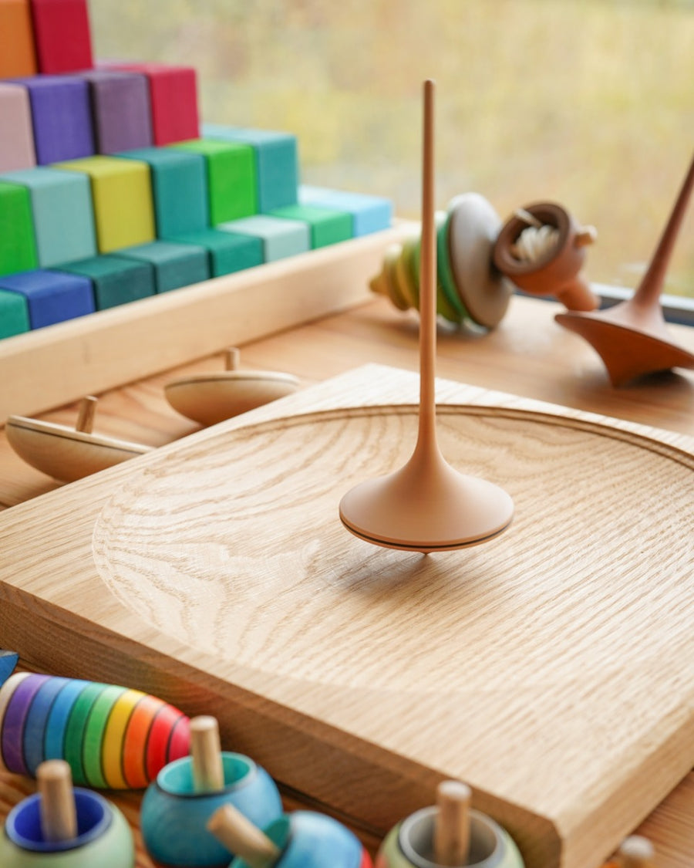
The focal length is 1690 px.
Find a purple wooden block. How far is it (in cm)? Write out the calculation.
Location: (60, 117)
Edge pixels: (50, 75), (69, 159)
Size in pixels = √((69 - 50)² + (159 - 75)²) = 86 px
True size ≈ 4.3 cm
Depth = focal length × true size / size in pixels = 1690 × 4.3 / 86 = 84.5 cm
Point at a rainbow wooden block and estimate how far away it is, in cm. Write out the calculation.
Location: (118, 200)
Edge pixels: (101, 154), (136, 244)
Size in pixels = √((136 - 101)² + (244 - 154)²) = 97 px
True size ≈ 4.8 cm
Depth = focal length × true size / size in pixels = 1690 × 4.8 / 97 = 83.6 cm
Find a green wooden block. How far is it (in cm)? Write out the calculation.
Location: (115, 278)
Edge pixels: (60, 268), (153, 286)
Size in pixels = √((153 - 60)² + (286 - 268)²) = 95 px
True size ≈ 4.6 cm
Depth = focal length × true size / size in pixels = 1690 × 4.6 / 95 = 81.8 cm
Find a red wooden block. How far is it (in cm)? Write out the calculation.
Location: (169, 99)
Edge pixels: (150, 63), (190, 138)
Size in pixels = √((190 - 150)² + (138 - 63)²) = 85 px
True size ≈ 4.5 cm
Depth = focal length × true size / size in pixels = 1690 × 4.5 / 85 = 89.5 cm
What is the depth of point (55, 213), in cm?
80.4
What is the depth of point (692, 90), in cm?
93.1
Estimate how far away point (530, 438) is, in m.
0.680
